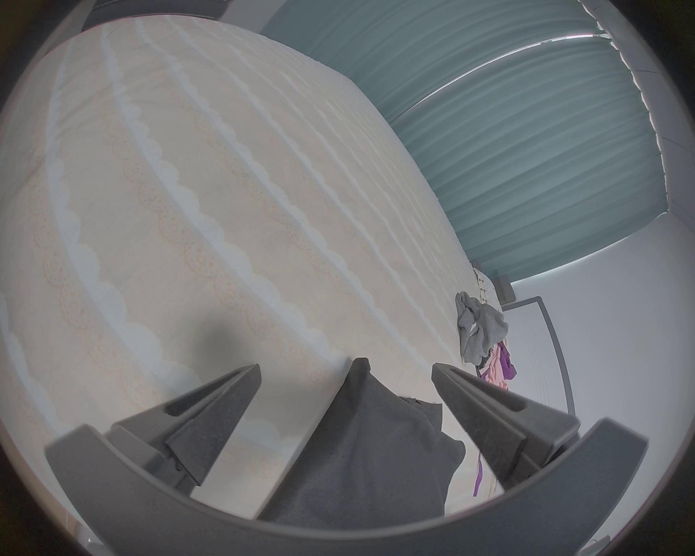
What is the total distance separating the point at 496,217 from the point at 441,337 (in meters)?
1.432

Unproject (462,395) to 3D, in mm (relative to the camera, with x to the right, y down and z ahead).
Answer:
(48, 48, 63)

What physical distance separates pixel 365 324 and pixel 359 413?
0.086 meters

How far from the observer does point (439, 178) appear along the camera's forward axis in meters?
1.222

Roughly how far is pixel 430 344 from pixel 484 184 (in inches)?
56.30

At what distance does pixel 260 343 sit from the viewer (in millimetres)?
112

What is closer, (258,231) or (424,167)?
(258,231)

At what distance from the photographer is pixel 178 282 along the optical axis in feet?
0.283

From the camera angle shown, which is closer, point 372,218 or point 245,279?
point 245,279

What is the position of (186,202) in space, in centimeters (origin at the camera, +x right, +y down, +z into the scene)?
(-10.9, -5.2, 9.9)

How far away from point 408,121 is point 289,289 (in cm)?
152.7

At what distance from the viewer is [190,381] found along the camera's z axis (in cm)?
7.5

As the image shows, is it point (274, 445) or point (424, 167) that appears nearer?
point (274, 445)

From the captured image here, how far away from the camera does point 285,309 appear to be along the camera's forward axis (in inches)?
5.27

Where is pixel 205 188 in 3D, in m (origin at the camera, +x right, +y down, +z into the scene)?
(-0.105, -0.067, 0.111)

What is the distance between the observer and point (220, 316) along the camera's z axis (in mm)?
100

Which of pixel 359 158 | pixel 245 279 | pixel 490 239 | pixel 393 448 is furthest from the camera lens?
pixel 490 239

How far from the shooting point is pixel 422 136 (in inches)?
42.70

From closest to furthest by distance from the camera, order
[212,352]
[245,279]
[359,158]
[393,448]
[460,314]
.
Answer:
[212,352] → [245,279] → [393,448] → [359,158] → [460,314]

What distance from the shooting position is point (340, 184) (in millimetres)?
243

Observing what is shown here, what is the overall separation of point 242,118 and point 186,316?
0.692 feet

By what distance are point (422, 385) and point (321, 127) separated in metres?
0.440

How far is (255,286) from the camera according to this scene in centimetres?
12.2
